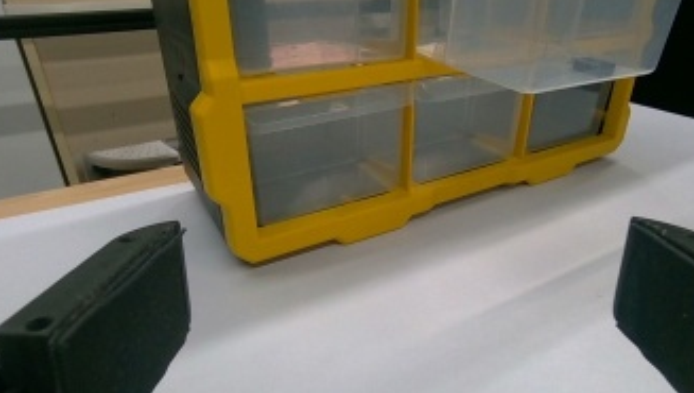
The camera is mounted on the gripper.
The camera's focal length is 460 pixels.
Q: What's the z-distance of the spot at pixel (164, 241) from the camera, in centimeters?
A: 8.5
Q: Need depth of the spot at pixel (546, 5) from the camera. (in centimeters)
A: 21.9
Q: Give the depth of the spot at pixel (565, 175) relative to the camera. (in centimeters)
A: 42.8
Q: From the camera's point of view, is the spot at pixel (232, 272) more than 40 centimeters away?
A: no
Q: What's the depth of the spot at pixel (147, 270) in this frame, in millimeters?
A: 78
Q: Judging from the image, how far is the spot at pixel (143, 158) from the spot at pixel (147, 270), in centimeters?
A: 144.5
